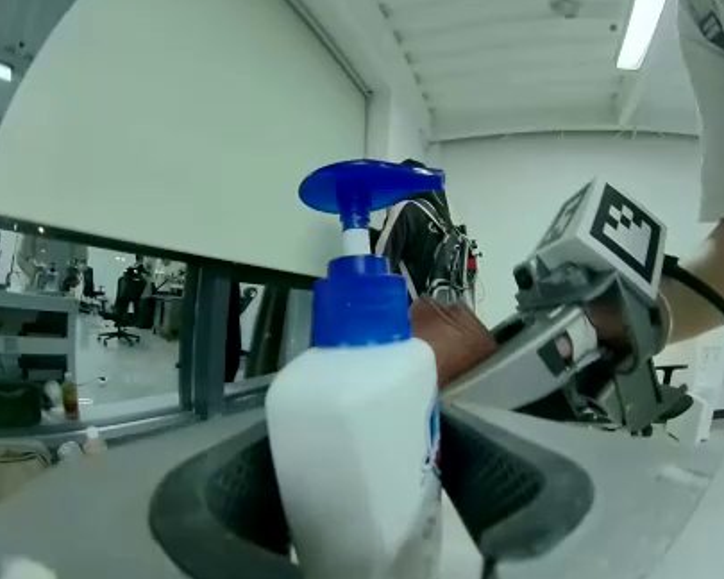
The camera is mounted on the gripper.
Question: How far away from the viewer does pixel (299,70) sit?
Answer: Around 114.5 cm.

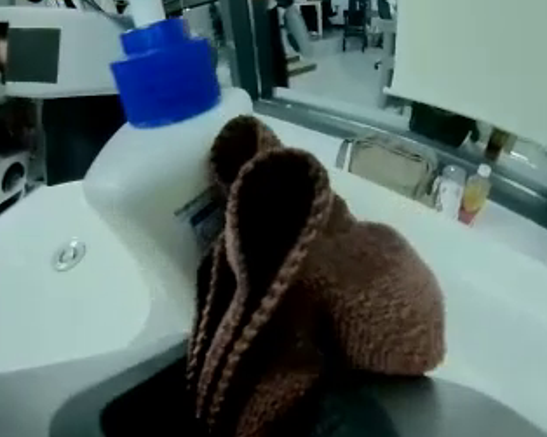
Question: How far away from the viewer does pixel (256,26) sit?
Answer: Around 116.1 cm.

